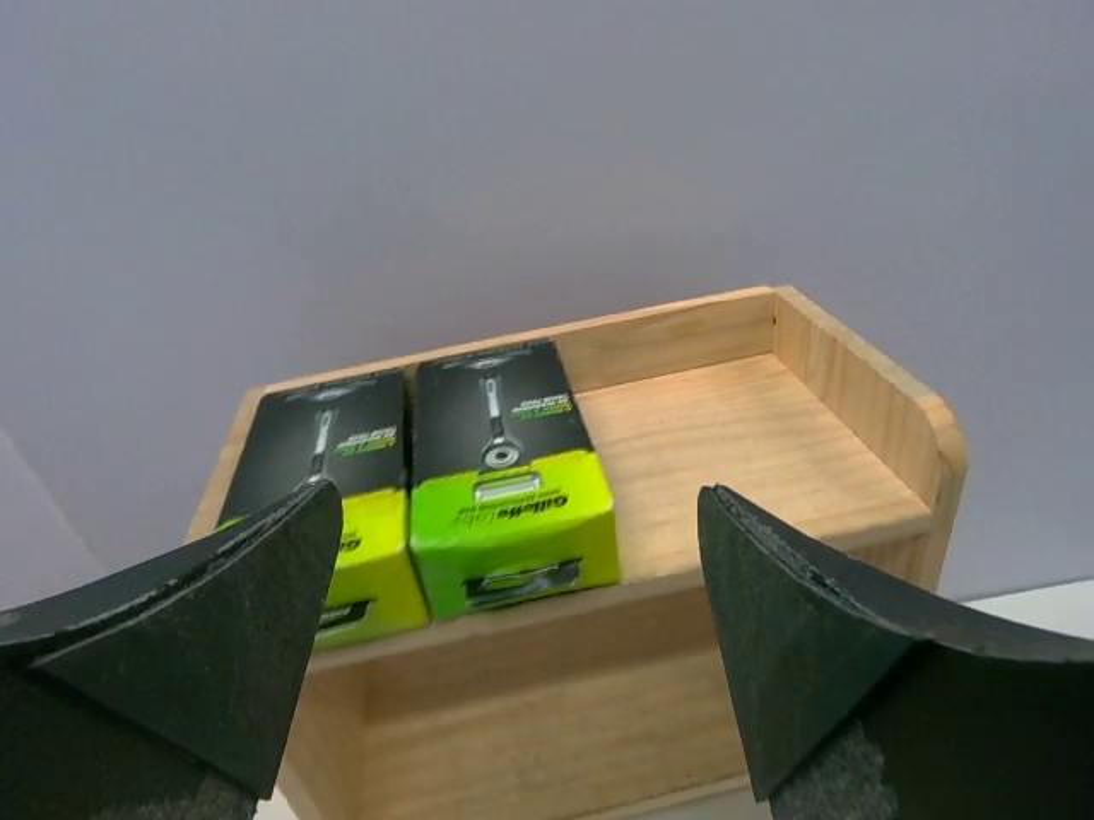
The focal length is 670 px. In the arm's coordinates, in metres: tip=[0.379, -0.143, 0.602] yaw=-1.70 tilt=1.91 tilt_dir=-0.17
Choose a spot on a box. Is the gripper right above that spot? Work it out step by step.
Box: pixel (510, 503)
Going straight down, the gripper lands at: (570, 787)
Offset right in the image ≈ -0.026 m
Offset up in the image ≈ 0.139 m
Image right, in the arm's axes = (cos(yaw), sin(yaw)) = (cos(-1.70), sin(-1.70)) = (-0.129, -0.992)
Image up, in the arm's axes = (-sin(yaw), cos(yaw)) = (0.992, -0.129)
Move = offset right × image right + offset up × image up = -0.026 × (-0.129, -0.992) + 0.139 × (0.992, -0.129) = (0.141, 0.008) m
Target = tip + move = (0.379, -0.143) + (0.141, 0.008) = (0.520, -0.135) m
Length of the move = √(0.141² + 0.008²) = 0.141 m
Lined up (within 0.02 m)? 0.141 ≥ 0.02, so no
